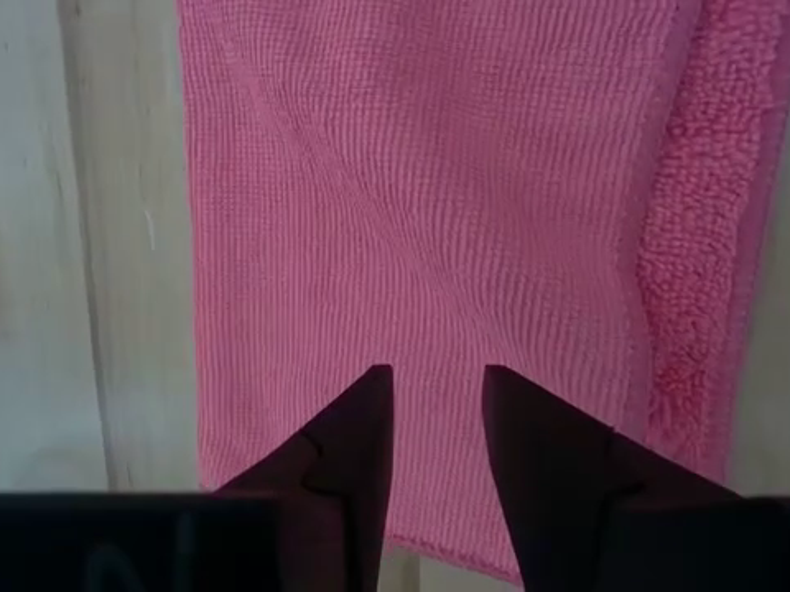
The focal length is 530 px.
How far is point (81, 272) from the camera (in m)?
0.206
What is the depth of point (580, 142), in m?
0.134
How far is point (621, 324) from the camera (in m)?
0.129
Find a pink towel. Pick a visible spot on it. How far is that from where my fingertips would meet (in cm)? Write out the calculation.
Where the fingertips would meet: at (447, 394), depth ≈ 11.0 cm
Pink towel: at (443, 161), depth ≈ 13.9 cm
Ahead = object depth - fingertip depth = 13.9 - 11.0 = 2.9 cm
Right of the fingertips ≈ 0.2 cm
Down from the fingertips ≈ -5.5 cm
Distance = √(ahead² + right² + down²) = √(2.9² + 0.2² + (-5.5)²) = 6.2 cm
